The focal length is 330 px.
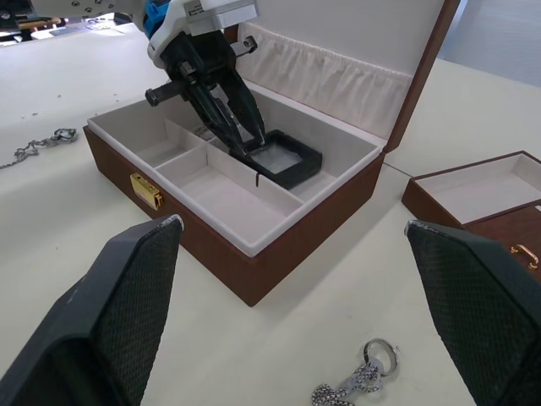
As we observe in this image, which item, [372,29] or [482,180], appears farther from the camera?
[482,180]

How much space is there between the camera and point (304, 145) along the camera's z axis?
1.144 feet

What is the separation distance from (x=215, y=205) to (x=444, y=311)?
23.4 cm

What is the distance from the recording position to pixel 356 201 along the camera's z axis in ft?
0.963

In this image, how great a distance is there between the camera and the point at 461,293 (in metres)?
0.076

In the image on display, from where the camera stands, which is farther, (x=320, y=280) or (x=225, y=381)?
(x=320, y=280)

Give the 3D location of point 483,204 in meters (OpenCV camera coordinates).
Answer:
(0.200, 0.002, 0.305)

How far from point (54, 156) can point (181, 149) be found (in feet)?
0.445

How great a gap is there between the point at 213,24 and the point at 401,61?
16.1 cm

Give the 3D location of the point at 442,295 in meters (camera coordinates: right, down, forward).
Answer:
(0.044, 0.024, 0.084)

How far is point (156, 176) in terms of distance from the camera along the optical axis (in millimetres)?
247

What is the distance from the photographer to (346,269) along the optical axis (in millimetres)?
259

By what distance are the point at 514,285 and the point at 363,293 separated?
188 millimetres

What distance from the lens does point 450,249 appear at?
8.0cm

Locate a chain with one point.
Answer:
(359, 385)

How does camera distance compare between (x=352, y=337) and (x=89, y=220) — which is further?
(x=89, y=220)

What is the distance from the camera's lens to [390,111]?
0.990ft

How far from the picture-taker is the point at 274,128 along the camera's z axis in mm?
370
